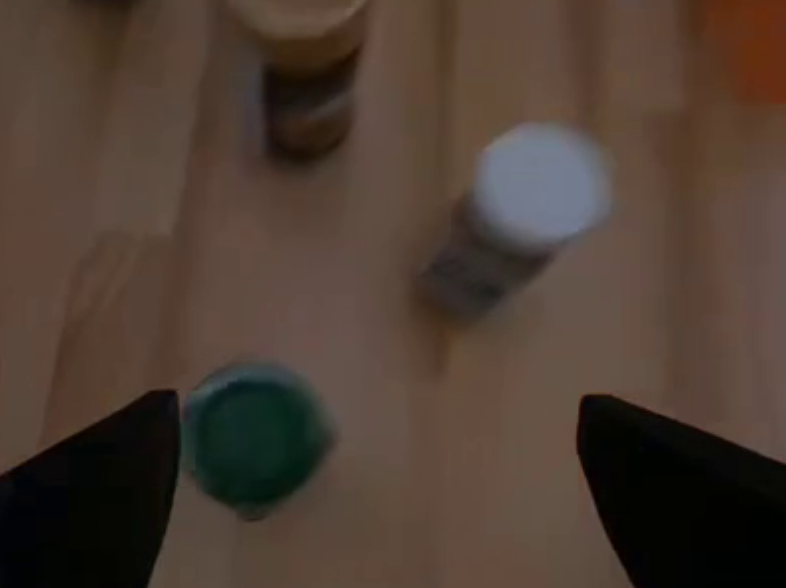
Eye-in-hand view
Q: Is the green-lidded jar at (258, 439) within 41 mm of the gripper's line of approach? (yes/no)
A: No
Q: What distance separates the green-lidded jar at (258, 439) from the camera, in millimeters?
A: Estimated at 195 mm.
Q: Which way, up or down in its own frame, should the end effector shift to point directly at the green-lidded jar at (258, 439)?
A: It's down in the gripper's frame.
